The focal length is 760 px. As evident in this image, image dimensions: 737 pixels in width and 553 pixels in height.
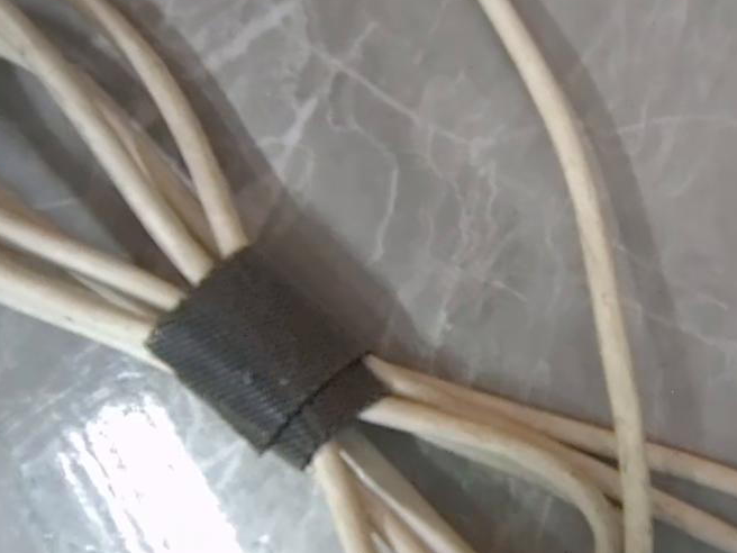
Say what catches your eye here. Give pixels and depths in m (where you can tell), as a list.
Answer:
- grey strap (264, 352): 0.109 m
- coiled white charging cable (97, 128)

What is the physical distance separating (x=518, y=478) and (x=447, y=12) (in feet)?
0.222

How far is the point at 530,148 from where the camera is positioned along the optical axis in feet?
0.382

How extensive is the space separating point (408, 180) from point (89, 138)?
0.140ft

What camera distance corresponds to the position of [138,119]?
0.130 metres

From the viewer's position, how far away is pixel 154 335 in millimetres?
113

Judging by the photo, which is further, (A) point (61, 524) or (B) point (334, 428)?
(A) point (61, 524)

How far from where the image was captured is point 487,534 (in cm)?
11.7

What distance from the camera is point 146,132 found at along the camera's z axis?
0.129 m

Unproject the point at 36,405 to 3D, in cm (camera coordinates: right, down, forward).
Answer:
(-4.7, 1.9, 13.3)

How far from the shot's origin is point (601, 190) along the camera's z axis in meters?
0.114

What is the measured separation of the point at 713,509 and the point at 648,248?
41 millimetres

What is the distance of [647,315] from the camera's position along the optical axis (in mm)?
112

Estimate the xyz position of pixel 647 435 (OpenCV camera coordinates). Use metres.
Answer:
(0.044, 0.023, 0.111)

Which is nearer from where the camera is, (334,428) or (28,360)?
(334,428)

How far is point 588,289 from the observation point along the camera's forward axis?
0.373ft

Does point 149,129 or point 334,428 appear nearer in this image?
point 334,428
